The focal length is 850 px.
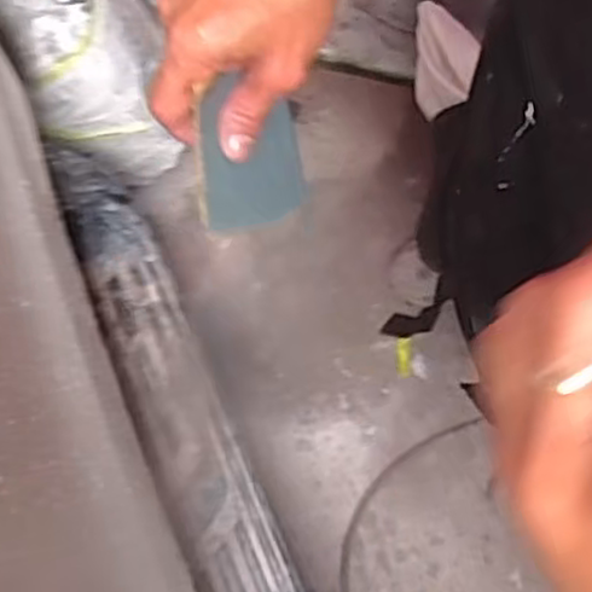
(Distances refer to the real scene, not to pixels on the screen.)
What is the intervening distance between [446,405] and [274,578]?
0.52 meters

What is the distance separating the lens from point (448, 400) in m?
1.38

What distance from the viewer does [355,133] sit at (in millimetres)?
1399

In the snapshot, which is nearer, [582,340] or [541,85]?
[582,340]

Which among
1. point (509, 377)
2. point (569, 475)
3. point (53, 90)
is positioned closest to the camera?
point (569, 475)

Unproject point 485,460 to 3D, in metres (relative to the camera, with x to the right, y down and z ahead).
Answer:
(0.301, 0.260, 1.348)

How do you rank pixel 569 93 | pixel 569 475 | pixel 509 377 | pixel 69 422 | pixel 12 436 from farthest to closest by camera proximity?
pixel 69 422 > pixel 12 436 > pixel 569 93 > pixel 509 377 > pixel 569 475

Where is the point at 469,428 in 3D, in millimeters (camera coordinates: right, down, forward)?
(278, 210, 1355)

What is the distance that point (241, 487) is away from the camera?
37.83 inches

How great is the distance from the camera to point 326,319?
1434 millimetres

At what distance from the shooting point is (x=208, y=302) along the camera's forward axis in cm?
142.6

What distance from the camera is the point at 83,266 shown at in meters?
0.99

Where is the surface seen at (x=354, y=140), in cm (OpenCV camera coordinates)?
(9.8, -26.1, 140.2)

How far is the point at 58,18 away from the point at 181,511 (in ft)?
1.79

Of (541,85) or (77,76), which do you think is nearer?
(541,85)

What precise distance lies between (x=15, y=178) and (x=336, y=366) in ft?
2.59

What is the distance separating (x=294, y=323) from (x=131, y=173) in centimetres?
36.0

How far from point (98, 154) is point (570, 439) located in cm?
109.3

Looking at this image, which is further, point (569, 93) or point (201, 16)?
point (201, 16)

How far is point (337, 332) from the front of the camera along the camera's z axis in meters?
1.43

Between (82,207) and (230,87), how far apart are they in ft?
1.90

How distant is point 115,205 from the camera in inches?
38.94

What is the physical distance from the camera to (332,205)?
56.24 inches
